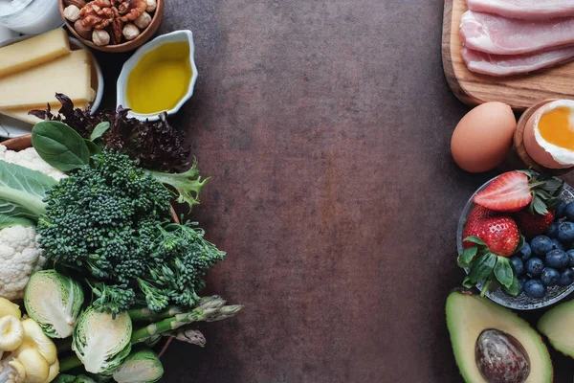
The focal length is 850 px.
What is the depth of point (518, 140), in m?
0.64
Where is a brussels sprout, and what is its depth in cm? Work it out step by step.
Pixel: (54, 302)
Endpoints: (41, 271), (66, 337)
Size in the image = √((66 − 41)² + (337 − 271)²) = 71 px
Physical size ≈ 4.7 cm
Distance from the camera = focal length × physical size ÷ size in the image = 850 × 4.7 ÷ 71 = 56.3 cm
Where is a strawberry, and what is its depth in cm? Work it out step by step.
Pixel: (519, 192)
Endpoints: (473, 198), (561, 189)
Size in the image = √((561 − 473)² + (198 − 189)²) = 88 px
Physical size ≈ 6.4 cm
Distance from the camera = focal length × physical size ÷ size in the image = 850 × 6.4 ÷ 88 = 61.8 cm
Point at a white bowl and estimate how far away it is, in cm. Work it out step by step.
Pixel: (139, 56)
Endpoints: (128, 116), (189, 31)
Size in the image = √((189 − 128)² + (116 − 31)²) = 105 px
Physical size ≈ 8.0 cm
Distance from the camera = focal length × physical size ÷ size in the image = 850 × 8.0 ÷ 105 = 64.8 cm
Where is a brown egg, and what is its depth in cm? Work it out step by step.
Pixel: (483, 137)
Endpoints: (462, 168), (507, 105)
Size in the image = √((507 − 462)² + (168 − 105)²) = 77 px
Physical size ≈ 5.8 cm
Distance from the camera = focal length × physical size ÷ size in the image = 850 × 5.8 ÷ 77 = 64.0 cm
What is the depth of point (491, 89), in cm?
66.7
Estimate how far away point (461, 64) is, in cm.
66.8
